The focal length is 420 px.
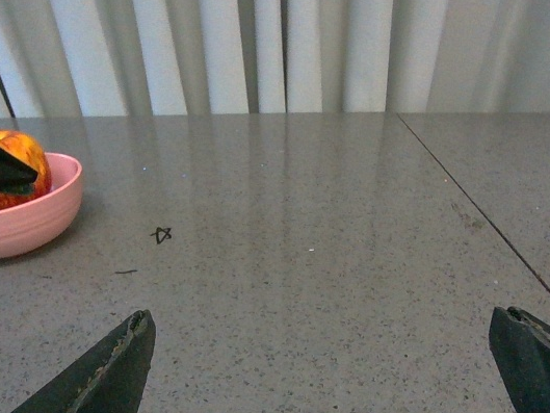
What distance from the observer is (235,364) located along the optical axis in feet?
0.794

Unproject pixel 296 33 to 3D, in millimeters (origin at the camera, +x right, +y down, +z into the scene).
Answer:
(35, -273, 667)

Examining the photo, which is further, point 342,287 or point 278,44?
point 278,44

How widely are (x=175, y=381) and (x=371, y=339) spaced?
12.2 cm

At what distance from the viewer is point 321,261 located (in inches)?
13.10

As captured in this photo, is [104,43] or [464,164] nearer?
[464,164]

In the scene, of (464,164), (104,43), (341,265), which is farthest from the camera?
(104,43)

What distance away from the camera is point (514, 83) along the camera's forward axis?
0.738 metres

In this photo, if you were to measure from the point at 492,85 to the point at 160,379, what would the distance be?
74.8 centimetres

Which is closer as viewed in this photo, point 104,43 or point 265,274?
point 265,274

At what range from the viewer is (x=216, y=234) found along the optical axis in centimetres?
37.3

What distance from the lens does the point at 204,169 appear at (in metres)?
0.510

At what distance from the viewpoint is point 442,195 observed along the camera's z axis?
0.439 metres

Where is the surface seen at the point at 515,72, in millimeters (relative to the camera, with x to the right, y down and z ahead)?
(422, -236, 732)

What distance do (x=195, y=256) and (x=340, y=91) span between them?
1.667 feet

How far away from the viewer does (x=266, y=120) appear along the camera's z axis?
0.684m

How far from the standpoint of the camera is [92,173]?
19.88 inches

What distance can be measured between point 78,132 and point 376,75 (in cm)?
49.2

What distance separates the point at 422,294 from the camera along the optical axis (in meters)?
0.295

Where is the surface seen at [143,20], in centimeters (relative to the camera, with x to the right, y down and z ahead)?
(-20.5, -29.0, 65.6)

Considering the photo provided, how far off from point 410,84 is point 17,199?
62.4cm

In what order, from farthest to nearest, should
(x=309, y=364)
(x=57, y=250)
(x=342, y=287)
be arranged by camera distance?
(x=57, y=250) → (x=342, y=287) → (x=309, y=364)

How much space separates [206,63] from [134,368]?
26.85 inches
